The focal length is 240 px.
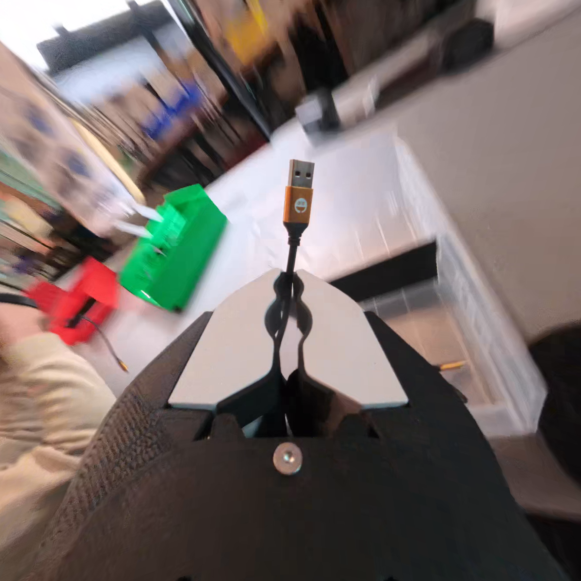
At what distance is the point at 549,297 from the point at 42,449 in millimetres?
650

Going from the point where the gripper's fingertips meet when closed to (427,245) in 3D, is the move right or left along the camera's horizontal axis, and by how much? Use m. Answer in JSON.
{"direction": "right", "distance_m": 0.129}

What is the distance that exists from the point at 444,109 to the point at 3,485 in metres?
0.824

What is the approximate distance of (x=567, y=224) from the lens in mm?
232

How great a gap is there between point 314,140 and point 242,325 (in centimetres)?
61.2

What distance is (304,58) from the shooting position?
5.278 ft

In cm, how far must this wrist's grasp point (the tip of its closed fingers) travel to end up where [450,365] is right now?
19.2

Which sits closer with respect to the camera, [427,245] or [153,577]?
[153,577]

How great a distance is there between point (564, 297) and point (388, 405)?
259 millimetres

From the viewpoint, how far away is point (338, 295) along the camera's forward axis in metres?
0.105

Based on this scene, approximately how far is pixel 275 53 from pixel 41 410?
189.6cm

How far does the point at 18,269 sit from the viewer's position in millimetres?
3408

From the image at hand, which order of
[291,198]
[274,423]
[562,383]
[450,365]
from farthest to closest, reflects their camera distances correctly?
1. [274,423]
2. [450,365]
3. [562,383]
4. [291,198]

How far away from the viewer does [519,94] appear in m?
0.321

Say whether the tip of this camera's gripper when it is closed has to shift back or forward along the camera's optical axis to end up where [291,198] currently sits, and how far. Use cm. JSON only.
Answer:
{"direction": "back", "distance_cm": 2.3}

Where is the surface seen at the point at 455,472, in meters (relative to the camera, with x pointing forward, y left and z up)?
(0.051, -0.034, -0.038)

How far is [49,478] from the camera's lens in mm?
332

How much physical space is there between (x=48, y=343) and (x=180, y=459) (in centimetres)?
53.3

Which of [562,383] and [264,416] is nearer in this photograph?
[562,383]

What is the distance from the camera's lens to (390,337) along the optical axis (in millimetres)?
83

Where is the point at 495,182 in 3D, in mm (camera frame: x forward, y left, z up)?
(289, -243, 128)

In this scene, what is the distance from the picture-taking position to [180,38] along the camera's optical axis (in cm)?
44.6

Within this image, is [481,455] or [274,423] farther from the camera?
[274,423]

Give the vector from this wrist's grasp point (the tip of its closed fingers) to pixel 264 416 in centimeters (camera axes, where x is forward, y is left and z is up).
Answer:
(11.8, 2.8, -14.5)

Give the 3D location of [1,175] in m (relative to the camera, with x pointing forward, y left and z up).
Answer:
(3.838, 4.558, 1.804)

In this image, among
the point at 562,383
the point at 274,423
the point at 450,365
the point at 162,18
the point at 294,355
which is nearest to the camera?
the point at 562,383

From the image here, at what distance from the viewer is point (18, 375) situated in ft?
1.254
